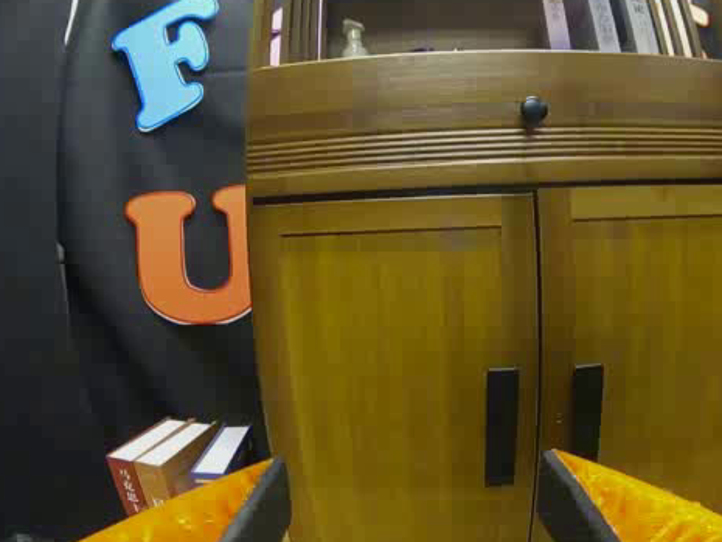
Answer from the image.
How much distance separates the camera from the surface at 701,446?
about 428 mm
camera to the surface at 36,384 distance pls
about 759 mm
How far away from the viewer does the surface at 382,483 sit?
about 478 mm
In this image, is the surface at 213,30 over 400 mm away from the camera?
yep
